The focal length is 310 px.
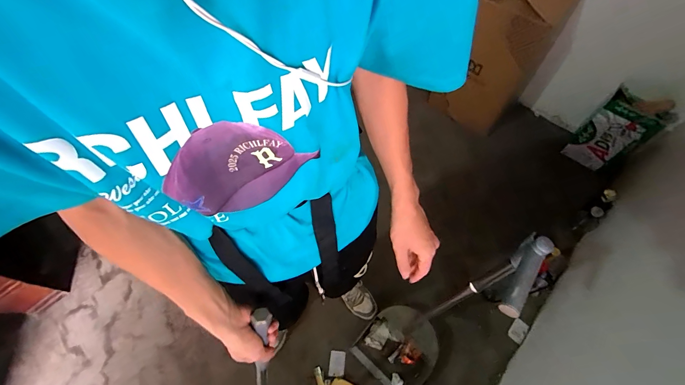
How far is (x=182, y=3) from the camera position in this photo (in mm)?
152

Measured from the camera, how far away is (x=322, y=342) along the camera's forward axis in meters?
1.18

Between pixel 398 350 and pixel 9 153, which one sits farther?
pixel 398 350

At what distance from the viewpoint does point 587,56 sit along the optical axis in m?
1.36

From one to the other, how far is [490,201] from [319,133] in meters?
1.34

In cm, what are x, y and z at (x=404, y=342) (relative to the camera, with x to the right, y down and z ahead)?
(22.4, 54.4, 114.0)

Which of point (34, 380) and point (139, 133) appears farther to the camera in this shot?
point (34, 380)

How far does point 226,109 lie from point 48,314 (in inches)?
60.14

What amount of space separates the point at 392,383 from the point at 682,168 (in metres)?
1.37

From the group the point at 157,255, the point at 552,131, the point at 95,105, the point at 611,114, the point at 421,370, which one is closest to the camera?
the point at 95,105

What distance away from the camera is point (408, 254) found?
1.666 ft

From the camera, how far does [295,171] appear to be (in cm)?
31.3

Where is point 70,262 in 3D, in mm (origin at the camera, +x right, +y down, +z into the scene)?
(-1124, 289, 1298)

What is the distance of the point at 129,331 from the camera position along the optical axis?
119.0 cm

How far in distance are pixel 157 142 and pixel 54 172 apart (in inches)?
3.48

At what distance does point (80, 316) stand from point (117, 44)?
58.16 inches

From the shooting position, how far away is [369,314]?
3.933 ft

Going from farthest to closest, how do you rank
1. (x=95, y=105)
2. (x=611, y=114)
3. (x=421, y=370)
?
(x=611, y=114) → (x=421, y=370) → (x=95, y=105)

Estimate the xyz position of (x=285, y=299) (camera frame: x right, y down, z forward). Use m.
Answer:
(-0.099, 0.187, 0.547)

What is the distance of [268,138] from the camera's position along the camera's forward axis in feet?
0.85

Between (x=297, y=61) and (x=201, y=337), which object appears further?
(x=201, y=337)

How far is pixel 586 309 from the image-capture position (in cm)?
106.1

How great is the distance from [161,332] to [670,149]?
2.11 meters
